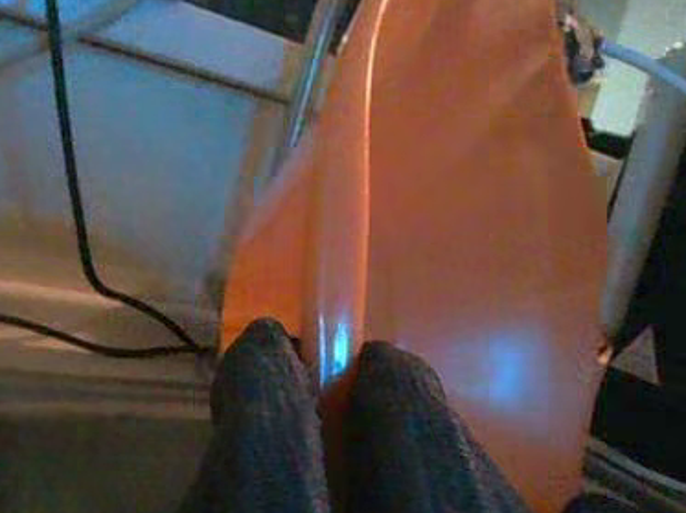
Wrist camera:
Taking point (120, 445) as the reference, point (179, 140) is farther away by 0.077 m.
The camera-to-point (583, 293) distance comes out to 0.243 m.
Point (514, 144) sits 0.222 m from the camera.
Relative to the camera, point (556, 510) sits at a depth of 0.221 m.
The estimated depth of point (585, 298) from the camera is 0.243 m.
